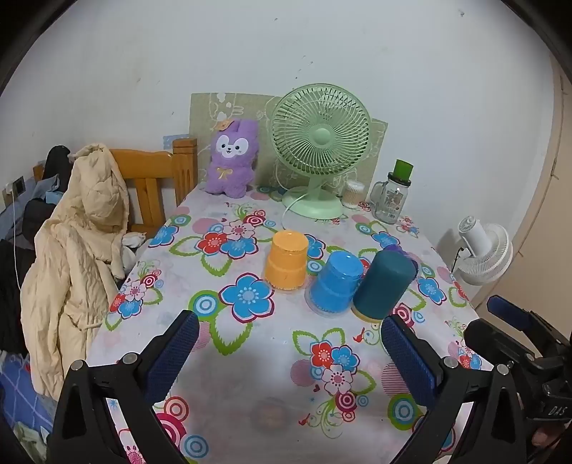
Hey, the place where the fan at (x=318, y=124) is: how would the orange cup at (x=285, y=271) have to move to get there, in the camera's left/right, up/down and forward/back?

right 65 mm / up 281 mm / forward 60 mm

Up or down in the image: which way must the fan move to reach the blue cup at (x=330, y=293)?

down

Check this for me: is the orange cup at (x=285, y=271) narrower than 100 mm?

yes

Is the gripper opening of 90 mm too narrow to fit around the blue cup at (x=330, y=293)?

no

